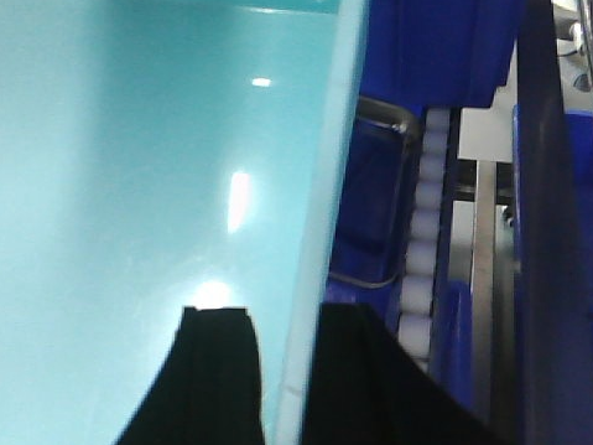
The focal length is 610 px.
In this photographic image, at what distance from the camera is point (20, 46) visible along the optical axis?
0.719ft

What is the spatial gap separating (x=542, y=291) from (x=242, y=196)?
30.4cm

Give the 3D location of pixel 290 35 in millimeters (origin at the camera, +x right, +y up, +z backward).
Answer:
(-2, 69, -221)

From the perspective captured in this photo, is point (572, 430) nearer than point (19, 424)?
No

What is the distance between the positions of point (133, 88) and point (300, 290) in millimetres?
135

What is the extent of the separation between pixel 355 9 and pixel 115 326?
0.13 metres

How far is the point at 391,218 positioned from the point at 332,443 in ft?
1.58

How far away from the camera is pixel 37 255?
0.21 m

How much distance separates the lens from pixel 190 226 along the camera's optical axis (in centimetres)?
20.8

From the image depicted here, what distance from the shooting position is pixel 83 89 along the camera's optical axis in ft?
0.71

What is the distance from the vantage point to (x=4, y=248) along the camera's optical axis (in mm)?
209

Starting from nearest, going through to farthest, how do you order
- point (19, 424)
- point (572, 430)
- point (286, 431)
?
1. point (286, 431)
2. point (19, 424)
3. point (572, 430)

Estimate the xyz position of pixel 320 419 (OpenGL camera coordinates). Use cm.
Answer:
(0.3, -2.7, -8.7)

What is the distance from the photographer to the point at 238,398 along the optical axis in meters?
0.09

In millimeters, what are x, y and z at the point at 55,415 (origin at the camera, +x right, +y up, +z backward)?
(-78, -62, -201)

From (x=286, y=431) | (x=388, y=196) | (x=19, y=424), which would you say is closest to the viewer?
(x=286, y=431)

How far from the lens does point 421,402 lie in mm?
87

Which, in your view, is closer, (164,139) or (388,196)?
(164,139)

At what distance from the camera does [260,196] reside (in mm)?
214

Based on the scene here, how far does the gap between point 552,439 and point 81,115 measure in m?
0.32

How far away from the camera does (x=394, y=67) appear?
57.4 centimetres

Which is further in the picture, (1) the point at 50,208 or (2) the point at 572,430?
(2) the point at 572,430

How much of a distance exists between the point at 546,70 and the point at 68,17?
53.8cm
